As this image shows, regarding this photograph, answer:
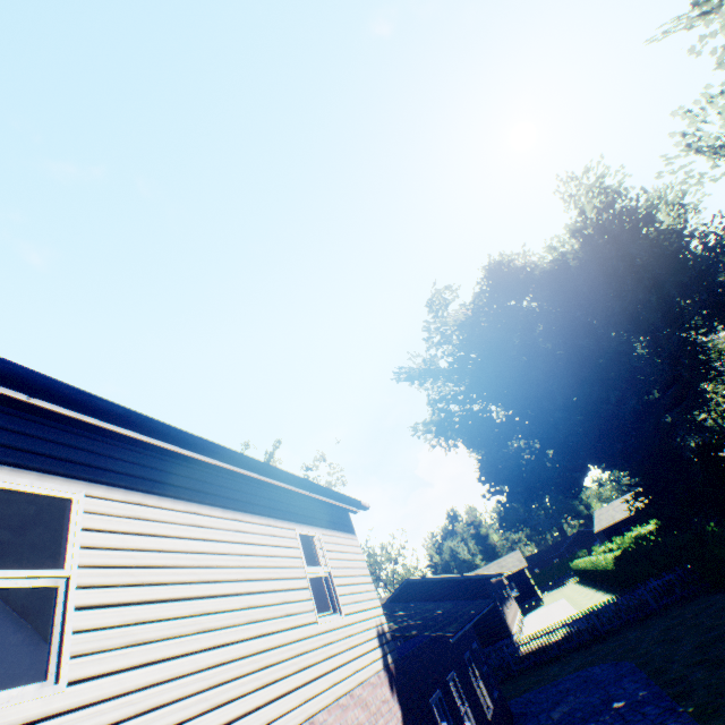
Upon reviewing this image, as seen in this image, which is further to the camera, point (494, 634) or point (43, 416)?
point (494, 634)

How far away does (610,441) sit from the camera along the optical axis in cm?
2722

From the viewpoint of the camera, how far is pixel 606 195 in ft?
86.4

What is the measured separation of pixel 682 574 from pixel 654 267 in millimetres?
18802

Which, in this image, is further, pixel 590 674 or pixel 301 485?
pixel 590 674

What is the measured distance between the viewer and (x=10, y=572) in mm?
2773

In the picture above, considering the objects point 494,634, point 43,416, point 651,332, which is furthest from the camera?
point 651,332

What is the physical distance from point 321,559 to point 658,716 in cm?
999

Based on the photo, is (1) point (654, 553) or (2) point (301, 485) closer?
(2) point (301, 485)

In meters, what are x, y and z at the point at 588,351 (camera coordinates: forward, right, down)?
(30.69, 19.13, -0.91)

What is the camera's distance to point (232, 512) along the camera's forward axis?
17.9 ft

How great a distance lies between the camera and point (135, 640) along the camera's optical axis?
3.32 metres

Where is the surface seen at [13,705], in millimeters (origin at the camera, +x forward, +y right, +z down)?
(2428, -2340, 2295)

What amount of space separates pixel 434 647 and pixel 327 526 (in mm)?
5502

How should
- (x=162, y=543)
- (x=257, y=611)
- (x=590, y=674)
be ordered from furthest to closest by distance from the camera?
(x=590, y=674) → (x=257, y=611) → (x=162, y=543)

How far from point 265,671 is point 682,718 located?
35.7 feet

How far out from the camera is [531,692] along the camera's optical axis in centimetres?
1555

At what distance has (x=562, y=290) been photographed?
25.9 metres

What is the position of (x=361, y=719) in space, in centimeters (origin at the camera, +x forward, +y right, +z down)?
(562, -1, 555)

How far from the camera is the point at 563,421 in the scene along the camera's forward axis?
29641 mm

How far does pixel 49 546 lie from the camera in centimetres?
1002

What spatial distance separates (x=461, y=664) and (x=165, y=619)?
11710 millimetres

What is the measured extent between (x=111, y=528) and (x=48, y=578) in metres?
0.67
